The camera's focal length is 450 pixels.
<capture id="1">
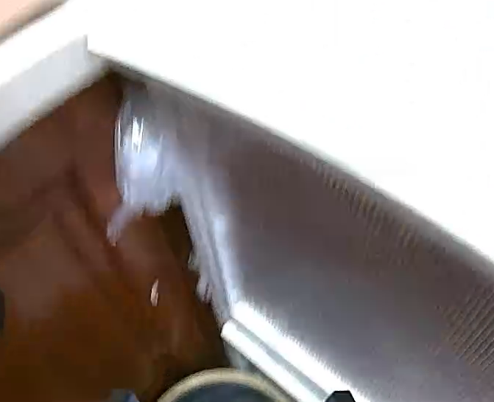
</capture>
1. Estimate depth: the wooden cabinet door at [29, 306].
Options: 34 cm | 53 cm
34 cm
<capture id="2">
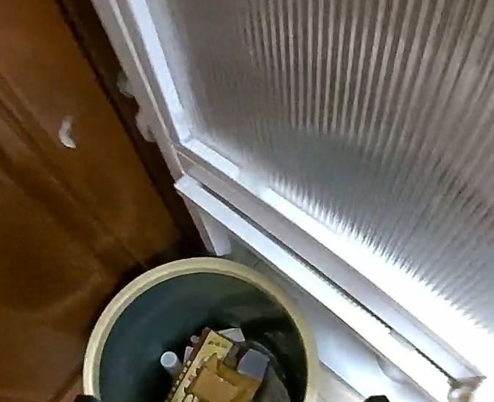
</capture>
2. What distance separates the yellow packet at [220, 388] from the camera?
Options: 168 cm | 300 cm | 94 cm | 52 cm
52 cm
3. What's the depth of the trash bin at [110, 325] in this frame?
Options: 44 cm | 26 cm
44 cm
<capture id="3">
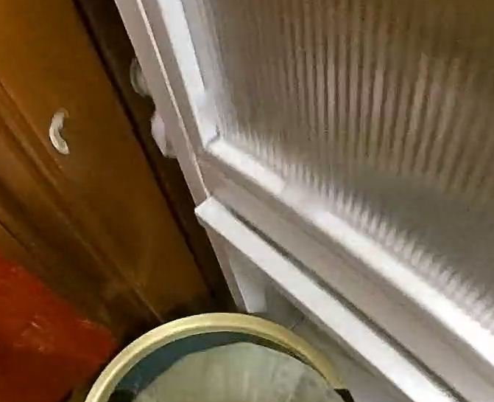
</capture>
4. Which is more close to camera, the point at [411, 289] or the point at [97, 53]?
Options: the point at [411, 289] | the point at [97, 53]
the point at [411, 289]
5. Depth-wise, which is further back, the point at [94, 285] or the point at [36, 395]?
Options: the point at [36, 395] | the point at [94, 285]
the point at [94, 285]
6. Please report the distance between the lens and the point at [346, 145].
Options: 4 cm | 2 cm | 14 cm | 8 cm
14 cm
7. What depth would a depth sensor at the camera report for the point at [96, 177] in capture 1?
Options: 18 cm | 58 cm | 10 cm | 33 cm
33 cm
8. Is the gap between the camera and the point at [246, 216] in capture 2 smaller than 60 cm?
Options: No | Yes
Yes
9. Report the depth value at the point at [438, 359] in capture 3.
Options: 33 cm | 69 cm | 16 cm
16 cm
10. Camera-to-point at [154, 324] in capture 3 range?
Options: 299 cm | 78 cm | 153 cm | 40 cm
40 cm
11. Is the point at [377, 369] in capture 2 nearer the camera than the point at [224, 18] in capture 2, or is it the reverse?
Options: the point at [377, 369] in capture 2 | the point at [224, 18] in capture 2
the point at [224, 18] in capture 2
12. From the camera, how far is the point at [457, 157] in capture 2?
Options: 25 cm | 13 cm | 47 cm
13 cm
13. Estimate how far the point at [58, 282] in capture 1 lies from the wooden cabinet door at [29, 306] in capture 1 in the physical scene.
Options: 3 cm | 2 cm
3 cm
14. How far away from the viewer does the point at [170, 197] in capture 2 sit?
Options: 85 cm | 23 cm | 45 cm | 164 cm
45 cm
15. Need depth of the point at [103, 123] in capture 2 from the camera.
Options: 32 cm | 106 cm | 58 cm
32 cm
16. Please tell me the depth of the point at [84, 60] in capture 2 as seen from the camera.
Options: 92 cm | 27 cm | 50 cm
27 cm
